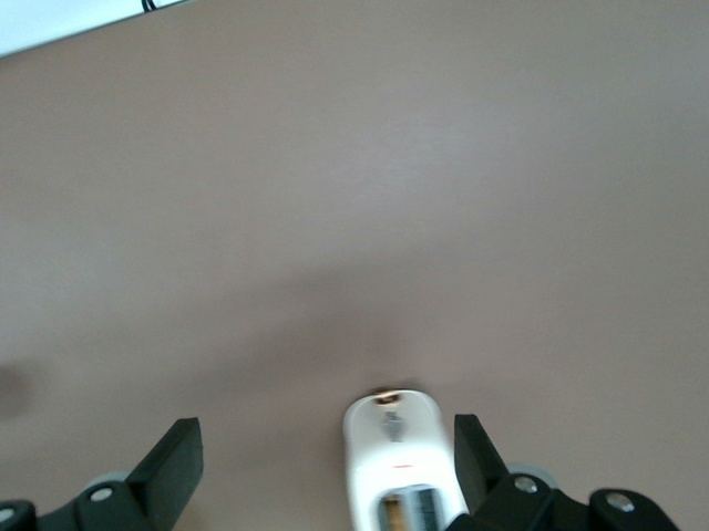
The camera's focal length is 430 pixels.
nearer item, pixel (626,431) vs pixel (651,18): Pixel (651,18)
depth reading for pixel (198,133): 0.589m
distance pixel (145,287) to pixel (626,431): 0.760m
camera-to-pixel (140,444) distance: 0.660m
line length pixel (198,133) to pixel (297,207): 0.169m
straight-line distance pixel (651,18) to pixel (449,310): 0.477m
pixel (297,207) z-depth: 0.605m
